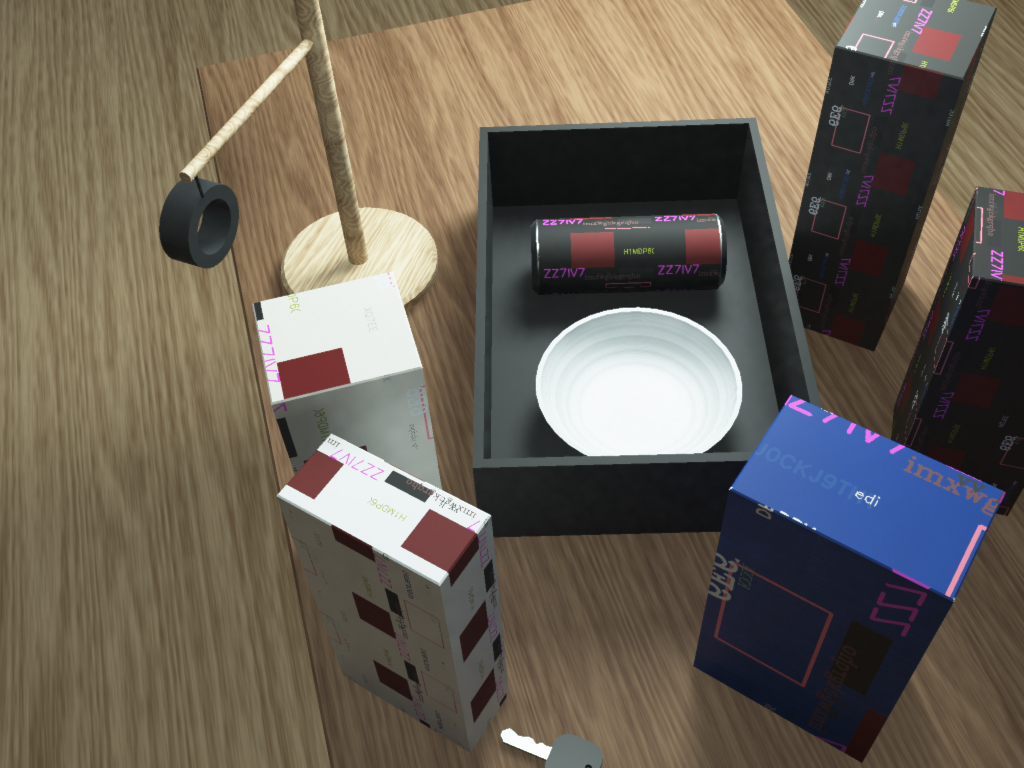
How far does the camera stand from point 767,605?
20.86 inches

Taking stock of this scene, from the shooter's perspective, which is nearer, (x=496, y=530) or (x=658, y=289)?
(x=496, y=530)

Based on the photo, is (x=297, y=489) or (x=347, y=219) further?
(x=347, y=219)

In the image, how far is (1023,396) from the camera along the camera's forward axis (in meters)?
0.593

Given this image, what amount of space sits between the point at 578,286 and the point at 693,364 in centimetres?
9.8

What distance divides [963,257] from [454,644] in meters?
0.327

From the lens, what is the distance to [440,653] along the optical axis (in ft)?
1.671

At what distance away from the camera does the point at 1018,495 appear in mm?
656

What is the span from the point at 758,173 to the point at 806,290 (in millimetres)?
90

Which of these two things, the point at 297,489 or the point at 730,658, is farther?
the point at 730,658

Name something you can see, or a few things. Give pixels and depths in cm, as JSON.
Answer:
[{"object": "bowl", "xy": [638, 384], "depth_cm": 74.1}]

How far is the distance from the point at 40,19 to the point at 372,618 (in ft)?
6.997

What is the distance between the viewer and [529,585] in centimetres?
65.8

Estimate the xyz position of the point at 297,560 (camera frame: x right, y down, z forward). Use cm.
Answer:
(-13.0, 10.7, 67.4)

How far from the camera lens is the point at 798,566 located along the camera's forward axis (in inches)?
19.37

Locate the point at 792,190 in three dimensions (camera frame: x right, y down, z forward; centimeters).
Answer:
(21.8, -15.0, 86.4)

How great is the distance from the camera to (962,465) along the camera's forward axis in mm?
650

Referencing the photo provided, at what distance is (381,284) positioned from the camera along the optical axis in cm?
54.1
